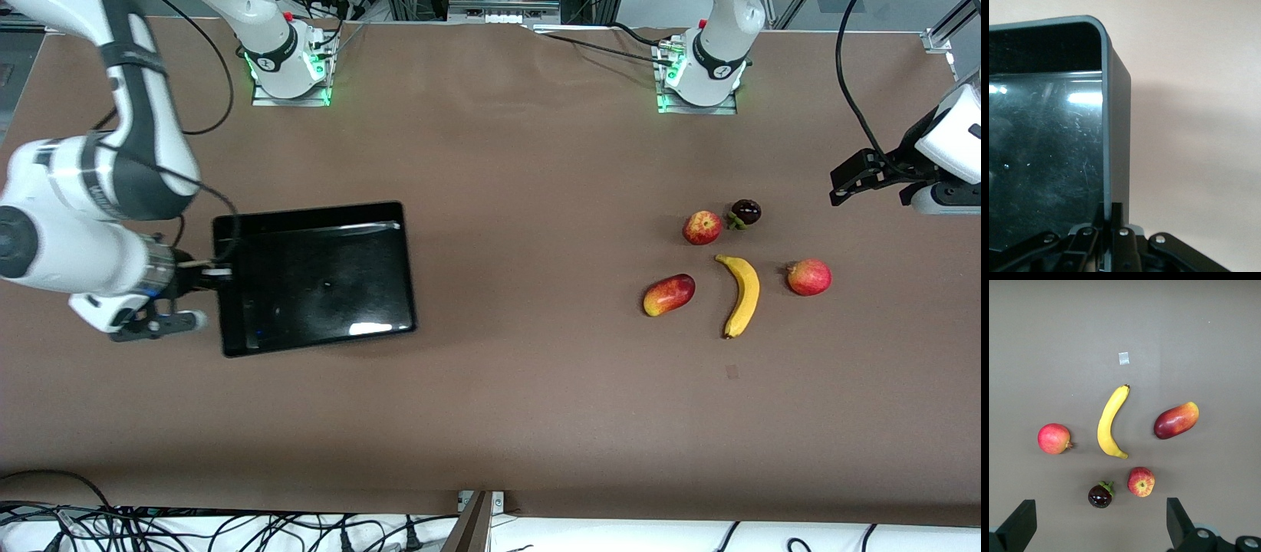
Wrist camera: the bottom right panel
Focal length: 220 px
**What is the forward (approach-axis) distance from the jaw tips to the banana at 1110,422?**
Around 40 cm forward.

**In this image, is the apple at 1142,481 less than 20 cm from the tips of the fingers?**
no

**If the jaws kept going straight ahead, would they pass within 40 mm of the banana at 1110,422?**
yes

